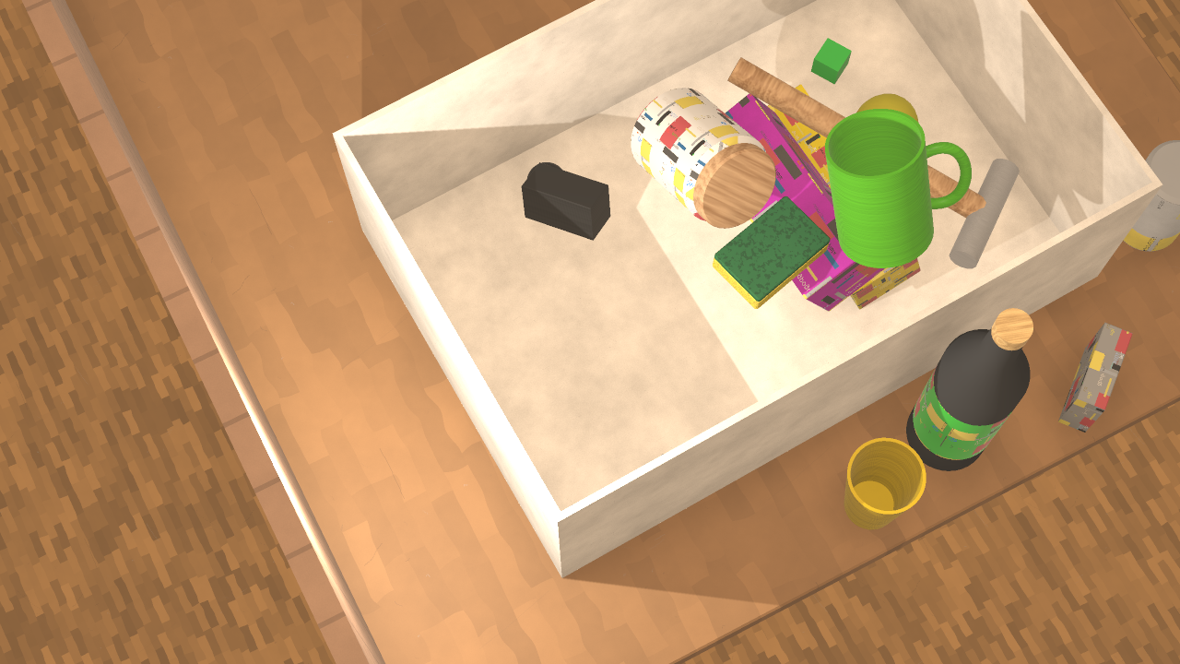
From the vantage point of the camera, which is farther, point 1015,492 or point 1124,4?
point 1124,4

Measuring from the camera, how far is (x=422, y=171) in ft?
5.765

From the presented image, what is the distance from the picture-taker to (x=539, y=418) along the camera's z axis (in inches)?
68.92

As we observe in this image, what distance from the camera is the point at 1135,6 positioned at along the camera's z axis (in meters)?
2.938

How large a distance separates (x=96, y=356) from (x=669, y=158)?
1.395 metres

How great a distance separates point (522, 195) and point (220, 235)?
299 mm

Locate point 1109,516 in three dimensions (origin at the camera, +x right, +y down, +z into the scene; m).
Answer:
(0.750, 0.267, 2.662)

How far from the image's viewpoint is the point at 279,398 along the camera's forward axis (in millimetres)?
1761

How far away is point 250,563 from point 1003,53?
4.575ft

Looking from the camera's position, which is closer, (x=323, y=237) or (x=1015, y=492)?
(x=323, y=237)

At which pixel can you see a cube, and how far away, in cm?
(831,61), 184.5 cm

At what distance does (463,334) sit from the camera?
1.779 metres

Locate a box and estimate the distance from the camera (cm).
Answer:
[1095, 377], 168.7 cm

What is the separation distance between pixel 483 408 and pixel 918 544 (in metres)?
1.225

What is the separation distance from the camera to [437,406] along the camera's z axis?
69.21 inches

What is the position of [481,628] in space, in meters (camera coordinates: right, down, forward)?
(-0.099, 0.271, 1.687)

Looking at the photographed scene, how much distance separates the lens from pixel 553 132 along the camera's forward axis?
6.033 ft

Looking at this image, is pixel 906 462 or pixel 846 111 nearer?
pixel 906 462

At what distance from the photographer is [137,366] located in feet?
8.995
